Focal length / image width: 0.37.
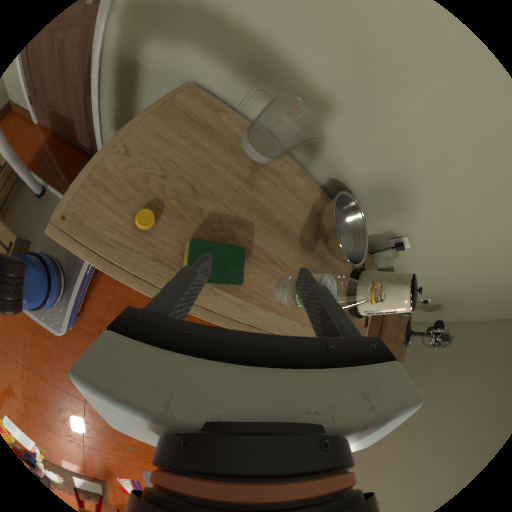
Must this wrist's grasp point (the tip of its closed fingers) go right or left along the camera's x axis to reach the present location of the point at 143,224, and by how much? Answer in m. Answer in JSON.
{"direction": "left", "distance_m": 0.163}

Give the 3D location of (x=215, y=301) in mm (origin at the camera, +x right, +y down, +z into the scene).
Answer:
(-68, 76, 305)

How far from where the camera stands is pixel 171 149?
0.914 ft

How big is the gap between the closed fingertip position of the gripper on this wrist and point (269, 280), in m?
0.172

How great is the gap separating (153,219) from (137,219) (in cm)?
2.5

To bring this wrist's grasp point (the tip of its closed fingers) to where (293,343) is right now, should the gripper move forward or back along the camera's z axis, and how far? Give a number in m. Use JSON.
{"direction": "back", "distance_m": 0.136}

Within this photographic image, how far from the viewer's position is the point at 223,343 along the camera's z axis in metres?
0.066

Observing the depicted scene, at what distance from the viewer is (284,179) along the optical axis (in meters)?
0.434

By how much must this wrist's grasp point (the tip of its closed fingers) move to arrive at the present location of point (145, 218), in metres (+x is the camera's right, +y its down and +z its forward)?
(-0.161, -0.071, 0.032)

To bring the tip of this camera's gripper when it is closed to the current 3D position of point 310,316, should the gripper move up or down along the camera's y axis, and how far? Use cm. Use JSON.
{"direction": "down", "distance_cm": 3.5}

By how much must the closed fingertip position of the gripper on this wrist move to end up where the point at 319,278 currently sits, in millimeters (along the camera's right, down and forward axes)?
(106, 21, 91)

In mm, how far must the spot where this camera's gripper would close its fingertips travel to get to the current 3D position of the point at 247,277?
141

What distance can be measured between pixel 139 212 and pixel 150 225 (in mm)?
27

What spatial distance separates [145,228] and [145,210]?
1.06 inches

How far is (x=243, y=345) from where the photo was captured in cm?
6.7

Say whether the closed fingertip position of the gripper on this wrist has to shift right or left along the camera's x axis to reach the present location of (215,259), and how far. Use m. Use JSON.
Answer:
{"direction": "left", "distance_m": 0.060}

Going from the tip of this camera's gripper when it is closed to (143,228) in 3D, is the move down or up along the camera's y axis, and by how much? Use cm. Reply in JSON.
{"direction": "up", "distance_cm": 5.7}

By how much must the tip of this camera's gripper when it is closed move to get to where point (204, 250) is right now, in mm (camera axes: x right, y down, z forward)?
(-75, -24, 63)

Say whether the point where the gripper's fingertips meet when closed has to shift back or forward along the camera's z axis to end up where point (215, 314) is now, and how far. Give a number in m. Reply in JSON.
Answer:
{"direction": "forward", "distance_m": 0.096}

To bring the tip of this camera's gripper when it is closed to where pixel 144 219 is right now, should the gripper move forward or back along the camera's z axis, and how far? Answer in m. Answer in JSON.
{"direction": "forward", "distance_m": 0.031}
